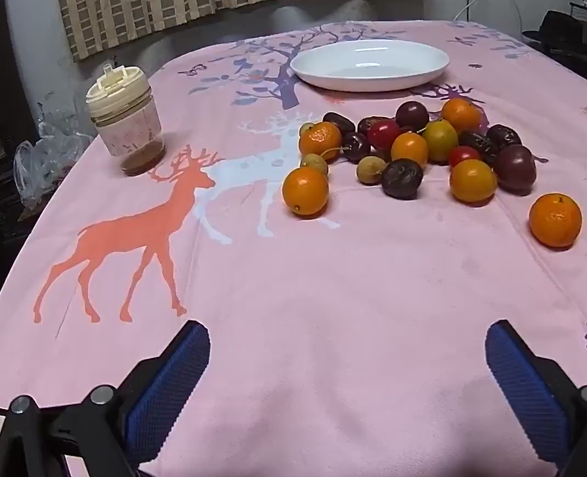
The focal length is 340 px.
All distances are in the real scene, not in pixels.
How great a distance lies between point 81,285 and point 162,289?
0.315ft

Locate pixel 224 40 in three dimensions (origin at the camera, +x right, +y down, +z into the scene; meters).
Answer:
(-0.297, -0.758, 1.135)

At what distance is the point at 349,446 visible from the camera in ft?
0.46

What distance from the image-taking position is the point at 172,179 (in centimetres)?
35.1

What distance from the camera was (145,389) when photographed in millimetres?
75

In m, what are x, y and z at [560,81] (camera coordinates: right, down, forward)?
(0.445, -0.272, 0.394)

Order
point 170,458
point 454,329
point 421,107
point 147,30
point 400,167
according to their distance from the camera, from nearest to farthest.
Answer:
point 170,458 → point 454,329 → point 400,167 → point 421,107 → point 147,30

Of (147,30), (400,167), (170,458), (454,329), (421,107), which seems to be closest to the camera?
(170,458)

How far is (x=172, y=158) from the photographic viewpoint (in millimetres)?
386

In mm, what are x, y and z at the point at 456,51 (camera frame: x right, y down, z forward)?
(318, -382, 548)

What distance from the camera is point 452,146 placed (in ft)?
0.91

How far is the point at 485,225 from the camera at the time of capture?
22.5 cm

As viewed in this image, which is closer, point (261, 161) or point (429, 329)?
point (429, 329)

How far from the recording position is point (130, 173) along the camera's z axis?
38.5cm

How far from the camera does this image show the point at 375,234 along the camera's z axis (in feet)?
0.79

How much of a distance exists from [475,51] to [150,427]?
758mm

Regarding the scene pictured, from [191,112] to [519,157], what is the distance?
447 mm

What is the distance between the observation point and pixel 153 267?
26.2cm

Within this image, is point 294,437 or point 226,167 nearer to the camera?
point 294,437

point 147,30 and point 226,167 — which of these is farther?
point 147,30

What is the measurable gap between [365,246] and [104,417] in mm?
201

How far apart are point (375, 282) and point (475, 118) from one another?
226 mm

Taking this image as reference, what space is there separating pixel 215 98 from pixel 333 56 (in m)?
0.23
